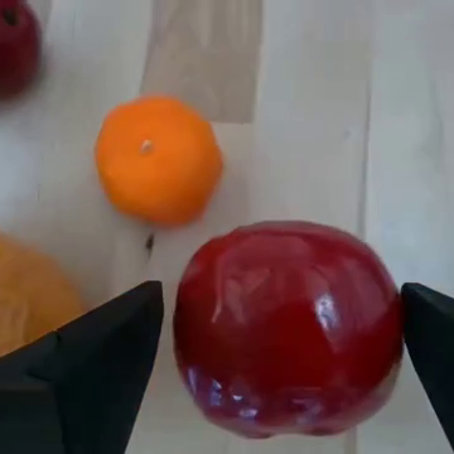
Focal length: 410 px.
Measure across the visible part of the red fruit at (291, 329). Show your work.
True size ≈ 5.0 cm
Edge pixels: (174, 329), (401, 329)
Apparent size = 401 - 174 = 227 px
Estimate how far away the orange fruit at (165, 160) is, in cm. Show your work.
True size ≈ 3.9 cm
Edge pixels: (99, 137), (218, 179)
Apparent size = √((218 - 99)² + (179 - 137)²) = 126 px
Distance = focal length · true size / apparent size = 410 · 3.9 / 126 = 12.7 cm
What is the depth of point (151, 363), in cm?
9.7
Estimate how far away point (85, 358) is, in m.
0.066
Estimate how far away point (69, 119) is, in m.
0.160
